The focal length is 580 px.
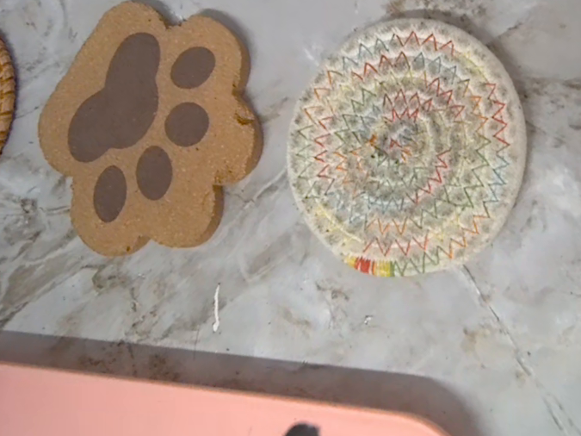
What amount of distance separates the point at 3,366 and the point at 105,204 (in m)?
0.080

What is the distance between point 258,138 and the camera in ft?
0.922

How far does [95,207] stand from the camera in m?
0.320

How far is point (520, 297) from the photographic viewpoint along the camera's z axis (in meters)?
0.221

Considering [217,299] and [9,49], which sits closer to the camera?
[217,299]

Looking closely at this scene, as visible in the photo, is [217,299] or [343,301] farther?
[217,299]

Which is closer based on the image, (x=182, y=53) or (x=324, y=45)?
(x=324, y=45)

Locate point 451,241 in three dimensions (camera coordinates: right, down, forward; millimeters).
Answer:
(65, 9, 230)

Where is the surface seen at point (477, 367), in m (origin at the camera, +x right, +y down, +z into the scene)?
(0.074, 0.055, 0.229)

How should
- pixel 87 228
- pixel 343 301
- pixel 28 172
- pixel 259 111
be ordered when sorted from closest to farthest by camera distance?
1. pixel 343 301
2. pixel 259 111
3. pixel 87 228
4. pixel 28 172

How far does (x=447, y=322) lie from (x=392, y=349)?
2.5cm

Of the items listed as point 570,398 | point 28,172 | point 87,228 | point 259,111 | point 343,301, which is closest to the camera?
point 570,398

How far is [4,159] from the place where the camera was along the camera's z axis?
36.1 centimetres

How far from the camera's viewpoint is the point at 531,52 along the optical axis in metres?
0.222

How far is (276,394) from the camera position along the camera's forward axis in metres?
0.272

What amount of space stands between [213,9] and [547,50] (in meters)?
0.169

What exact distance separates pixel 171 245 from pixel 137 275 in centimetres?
2.7

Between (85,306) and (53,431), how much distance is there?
0.053m

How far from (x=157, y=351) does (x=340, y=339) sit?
3.57 inches

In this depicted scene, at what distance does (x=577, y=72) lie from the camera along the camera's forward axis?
212 mm

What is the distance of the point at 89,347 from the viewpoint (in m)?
0.323

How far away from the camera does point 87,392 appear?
31.7cm

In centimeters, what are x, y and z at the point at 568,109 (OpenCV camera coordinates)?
(11.2, -4.0, 21.4)
